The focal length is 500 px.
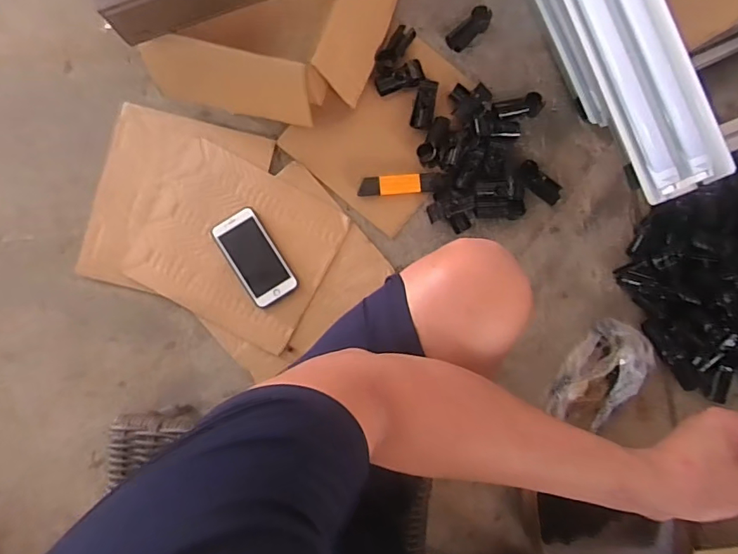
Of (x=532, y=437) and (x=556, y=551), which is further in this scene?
(x=556, y=551)

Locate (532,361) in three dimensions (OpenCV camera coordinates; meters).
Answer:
(0.279, 0.145, 0.846)

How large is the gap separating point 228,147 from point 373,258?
0.310 meters

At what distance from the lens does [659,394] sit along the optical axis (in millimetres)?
846

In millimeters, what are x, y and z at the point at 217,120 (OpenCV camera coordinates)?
(-257, -267, 877)

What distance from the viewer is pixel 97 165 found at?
87.1 centimetres

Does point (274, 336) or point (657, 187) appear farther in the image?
point (274, 336)

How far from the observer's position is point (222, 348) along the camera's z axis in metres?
0.844

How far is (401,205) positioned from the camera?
2.801ft

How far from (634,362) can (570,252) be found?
0.212m

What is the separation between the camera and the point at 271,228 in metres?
0.846

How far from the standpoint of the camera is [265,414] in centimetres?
27.3

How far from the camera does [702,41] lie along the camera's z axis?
88.7 centimetres

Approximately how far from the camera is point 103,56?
881 mm

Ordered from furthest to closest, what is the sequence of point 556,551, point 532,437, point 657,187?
1. point 556,551
2. point 657,187
3. point 532,437

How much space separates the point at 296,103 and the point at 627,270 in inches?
24.04

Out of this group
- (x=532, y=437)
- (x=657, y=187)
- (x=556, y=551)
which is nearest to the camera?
(x=532, y=437)

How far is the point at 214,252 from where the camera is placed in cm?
84.2

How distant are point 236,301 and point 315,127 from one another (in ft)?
1.036

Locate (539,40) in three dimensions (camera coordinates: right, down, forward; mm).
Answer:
(300, -416, 884)

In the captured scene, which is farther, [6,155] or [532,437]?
[6,155]

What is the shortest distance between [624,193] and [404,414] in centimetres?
68.5

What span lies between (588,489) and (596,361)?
493 millimetres
